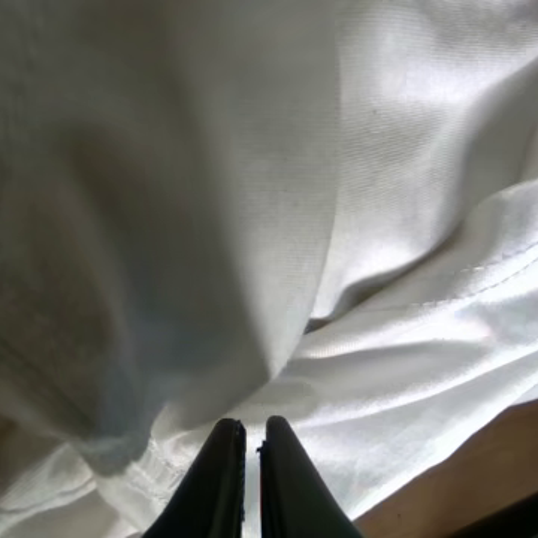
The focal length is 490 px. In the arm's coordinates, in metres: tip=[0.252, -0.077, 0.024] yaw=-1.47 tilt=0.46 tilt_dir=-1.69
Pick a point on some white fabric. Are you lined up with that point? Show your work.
White fabric: pixel (62, 157)
Where the gripper would land: (176, 333)
Error right in the image ≈ -0.019 m
Error up in the image ≈ 0.049 m
Image right, in the arm's axes = (cos(yaw), sin(yaw)) = (cos(-1.47), sin(-1.47)) = (0.101, -0.995)
Image up, in the arm's axes = (-sin(yaw), cos(yaw)) = (0.995, 0.101)
Move = error right · image right + error up · image up = -0.019 · (0.101, -0.995) + 0.049 · (0.995, 0.101) = (0.047, 0.024) m
Target = tip + move = (0.252, -0.077) + (0.047, 0.024) = (0.299, -0.053) m
Distance to move = √(0.047² + 0.024²) = 0.053 m
Lined up (within 0.02 m)? 0.053 ≥ 0.02, so no
